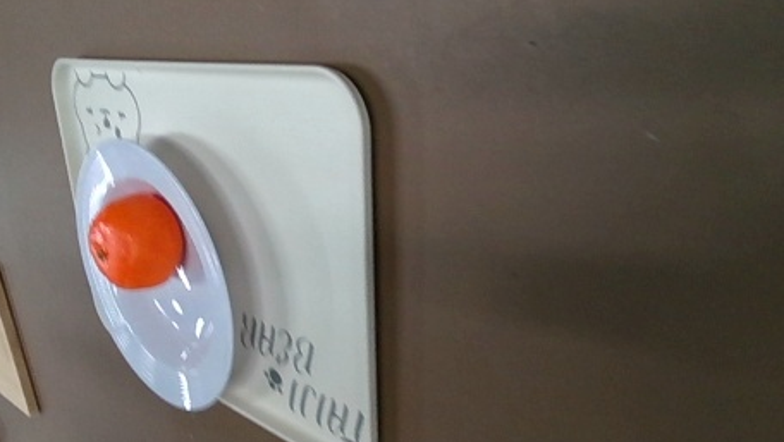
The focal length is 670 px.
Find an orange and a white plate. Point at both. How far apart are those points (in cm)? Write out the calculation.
Orange: at (136, 236), depth ≈ 49.1 cm
White plate: at (171, 329), depth ≈ 57.8 cm
Gap in the image plane ≈ 7.4 cm
Depth gap = 57.8 - 49.1 = 8.7 cm
Distance = √(gap in the image plane² + depth gap²) = √(7.4² + 8.7²) = 11.4 cm
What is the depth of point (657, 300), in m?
0.27
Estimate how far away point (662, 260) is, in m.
0.27
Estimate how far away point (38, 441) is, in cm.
107.5
